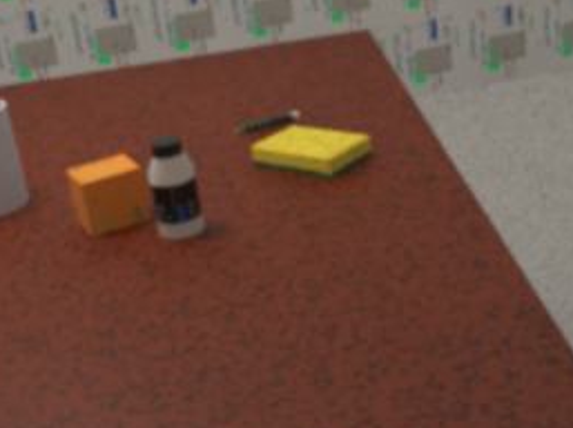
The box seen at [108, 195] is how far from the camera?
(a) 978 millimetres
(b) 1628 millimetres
a
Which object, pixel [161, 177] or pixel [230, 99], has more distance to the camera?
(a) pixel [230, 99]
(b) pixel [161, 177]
a
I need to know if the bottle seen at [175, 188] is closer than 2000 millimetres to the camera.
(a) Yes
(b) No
a
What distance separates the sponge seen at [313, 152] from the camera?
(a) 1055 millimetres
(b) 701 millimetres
a
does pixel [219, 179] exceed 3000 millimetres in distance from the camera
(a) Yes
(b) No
b
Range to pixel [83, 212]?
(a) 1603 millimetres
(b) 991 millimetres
b
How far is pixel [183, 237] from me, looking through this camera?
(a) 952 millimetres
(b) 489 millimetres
a
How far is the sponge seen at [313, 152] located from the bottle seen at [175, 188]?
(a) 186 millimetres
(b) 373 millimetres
a
